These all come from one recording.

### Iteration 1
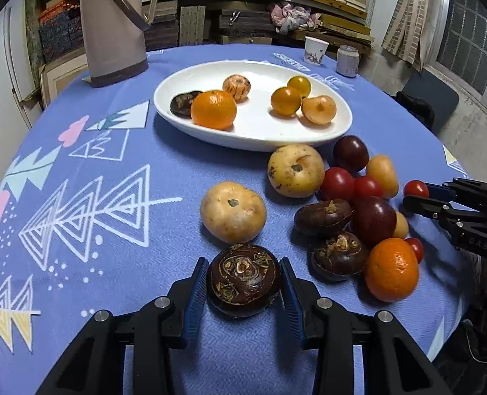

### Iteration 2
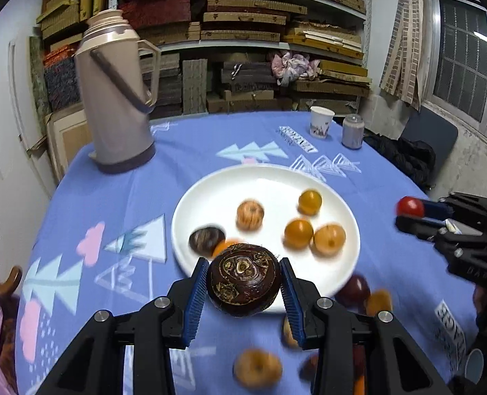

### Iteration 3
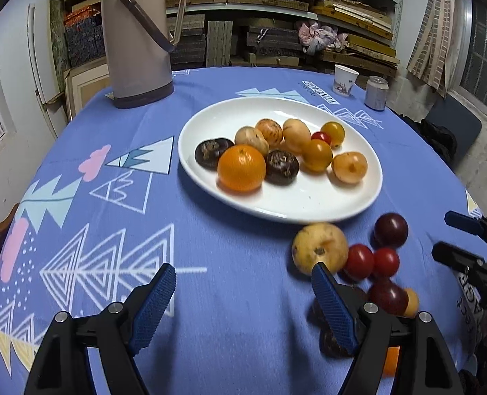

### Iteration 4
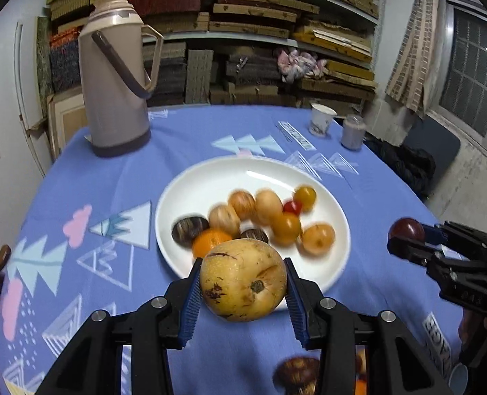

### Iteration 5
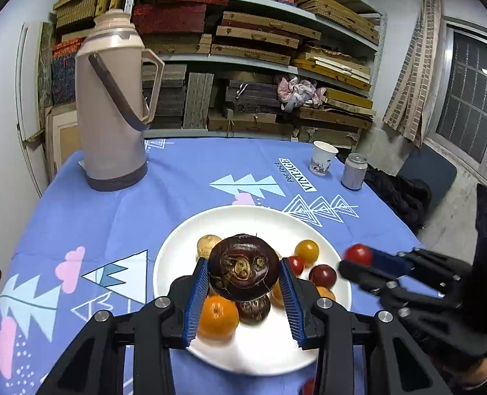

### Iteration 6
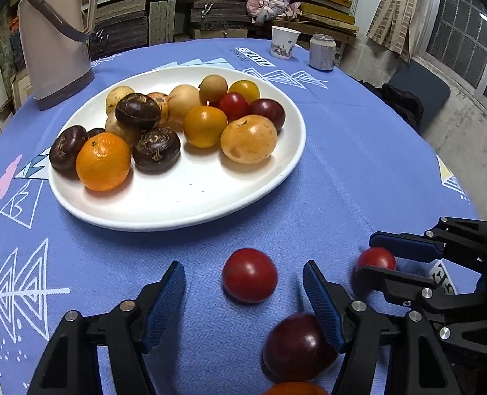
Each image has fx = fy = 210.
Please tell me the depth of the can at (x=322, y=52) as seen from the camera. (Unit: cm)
Somewhere near 38.1 cm.
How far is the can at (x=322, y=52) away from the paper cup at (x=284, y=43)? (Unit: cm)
Just about 9.5 cm.
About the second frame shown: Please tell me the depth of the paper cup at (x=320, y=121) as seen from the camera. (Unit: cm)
54.4 cm.
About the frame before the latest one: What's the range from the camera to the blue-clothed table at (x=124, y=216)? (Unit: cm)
The blue-clothed table at (x=124, y=216) sits about 33.4 cm away.
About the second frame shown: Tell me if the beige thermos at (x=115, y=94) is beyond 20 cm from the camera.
yes
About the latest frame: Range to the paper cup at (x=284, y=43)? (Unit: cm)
Its depth is about 40.6 cm.
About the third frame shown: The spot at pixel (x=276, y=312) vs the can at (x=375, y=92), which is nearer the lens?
Closer: the spot at pixel (x=276, y=312)
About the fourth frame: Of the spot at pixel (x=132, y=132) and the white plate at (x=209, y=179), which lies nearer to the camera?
The white plate at (x=209, y=179), I think.
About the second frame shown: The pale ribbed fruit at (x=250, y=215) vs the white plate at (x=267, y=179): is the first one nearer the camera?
yes
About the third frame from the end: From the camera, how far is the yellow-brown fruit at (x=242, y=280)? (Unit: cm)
Close to 8.5 cm.
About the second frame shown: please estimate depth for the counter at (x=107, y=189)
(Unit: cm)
Close to 37.5 cm.
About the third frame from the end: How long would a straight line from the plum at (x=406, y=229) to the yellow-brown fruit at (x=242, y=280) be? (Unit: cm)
15.2 cm
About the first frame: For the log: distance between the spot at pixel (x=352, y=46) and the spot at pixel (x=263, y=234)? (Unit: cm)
Approximately 179.2 cm.
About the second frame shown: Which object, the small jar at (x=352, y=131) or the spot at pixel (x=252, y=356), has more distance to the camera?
The small jar at (x=352, y=131) is the farther one.
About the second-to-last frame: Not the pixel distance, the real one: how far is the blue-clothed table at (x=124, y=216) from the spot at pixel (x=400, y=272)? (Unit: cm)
Just about 40.3 cm.
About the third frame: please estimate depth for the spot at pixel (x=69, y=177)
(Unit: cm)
Maybe 23.7 cm.
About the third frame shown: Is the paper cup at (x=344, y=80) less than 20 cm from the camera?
no
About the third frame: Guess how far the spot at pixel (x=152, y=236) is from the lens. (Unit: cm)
I'd estimate 18.4 cm.
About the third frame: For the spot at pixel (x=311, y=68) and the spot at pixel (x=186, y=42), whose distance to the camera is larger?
The spot at pixel (x=311, y=68).
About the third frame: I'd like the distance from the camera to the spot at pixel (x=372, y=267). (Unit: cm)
About 14.8 cm from the camera.
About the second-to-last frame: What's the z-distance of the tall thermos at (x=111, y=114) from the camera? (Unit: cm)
About 30.9 cm from the camera.
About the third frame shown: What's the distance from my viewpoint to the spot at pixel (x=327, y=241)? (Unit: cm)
Depth: 14.7 cm.
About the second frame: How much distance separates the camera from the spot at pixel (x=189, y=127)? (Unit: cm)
Somewhere near 59.9 cm.
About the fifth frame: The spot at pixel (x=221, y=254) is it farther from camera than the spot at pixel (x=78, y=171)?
no
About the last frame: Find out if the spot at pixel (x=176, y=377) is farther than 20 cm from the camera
no
